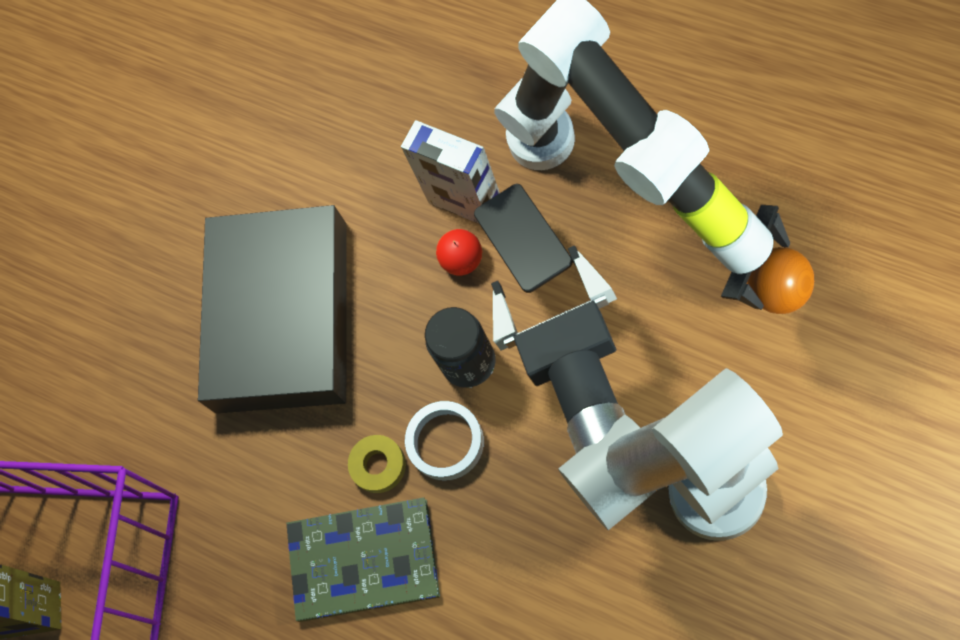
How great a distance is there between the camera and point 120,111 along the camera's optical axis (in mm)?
1919

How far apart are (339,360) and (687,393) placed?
44.7cm

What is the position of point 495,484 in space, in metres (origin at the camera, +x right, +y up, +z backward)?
(0.019, -0.207, -1.650)

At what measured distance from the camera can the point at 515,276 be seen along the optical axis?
1608mm

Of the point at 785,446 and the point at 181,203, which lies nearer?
the point at 785,446

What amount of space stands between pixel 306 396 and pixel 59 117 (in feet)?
2.02

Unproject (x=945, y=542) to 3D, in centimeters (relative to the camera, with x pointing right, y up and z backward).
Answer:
(54.6, -26.1, -154.0)

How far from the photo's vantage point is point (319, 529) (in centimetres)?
165.2

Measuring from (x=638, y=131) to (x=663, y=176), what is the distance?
2.23 inches

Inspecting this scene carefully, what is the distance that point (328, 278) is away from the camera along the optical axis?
1.71 meters

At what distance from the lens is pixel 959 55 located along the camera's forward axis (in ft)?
5.69

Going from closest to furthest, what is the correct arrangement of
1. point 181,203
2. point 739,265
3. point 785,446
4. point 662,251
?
point 739,265, point 785,446, point 662,251, point 181,203

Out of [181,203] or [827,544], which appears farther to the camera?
[181,203]

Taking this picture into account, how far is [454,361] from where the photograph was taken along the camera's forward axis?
1592mm

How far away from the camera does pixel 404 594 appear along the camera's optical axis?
1608 mm

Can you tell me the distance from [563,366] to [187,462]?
21.50 inches

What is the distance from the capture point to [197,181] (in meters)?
1.86
